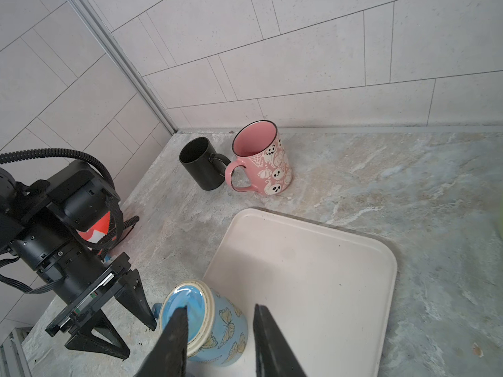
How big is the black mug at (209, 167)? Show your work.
Real span ≈ 12.4 cm
Opposite edges: (188, 143), (223, 182)
Span in pixels = √((223 - 188)² + (182 - 143)²) = 52 px
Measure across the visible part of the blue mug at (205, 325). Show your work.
Real span ≈ 12.9 cm
Opposite edges: (172, 289), (237, 359)
Span in pixels = √((237 - 172)² + (359 - 289)²) = 96 px
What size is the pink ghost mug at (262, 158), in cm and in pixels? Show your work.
Real span ≈ 11.4 cm
Opposite edges: (225, 171), (284, 151)
Span in pixels = √((284 - 225)² + (171 - 151)²) = 62 px
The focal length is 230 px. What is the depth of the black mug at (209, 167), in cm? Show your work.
Distance = focal length × real span / span in pixels = 230 × 12.4 / 52 = 54.8 cm
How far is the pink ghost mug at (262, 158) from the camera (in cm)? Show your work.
Distance = focal length × real span / span in pixels = 230 × 11.4 / 62 = 42.3 cm
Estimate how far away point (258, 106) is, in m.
0.578
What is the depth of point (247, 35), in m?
0.452
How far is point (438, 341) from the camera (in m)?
0.255
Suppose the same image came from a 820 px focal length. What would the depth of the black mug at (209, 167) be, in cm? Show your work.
Distance = focal length × real span / span in pixels = 820 × 12.4 / 52 = 195.5 cm
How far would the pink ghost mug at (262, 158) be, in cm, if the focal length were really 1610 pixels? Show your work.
Distance = focal length × real span / span in pixels = 1610 × 11.4 / 62 = 296.0 cm
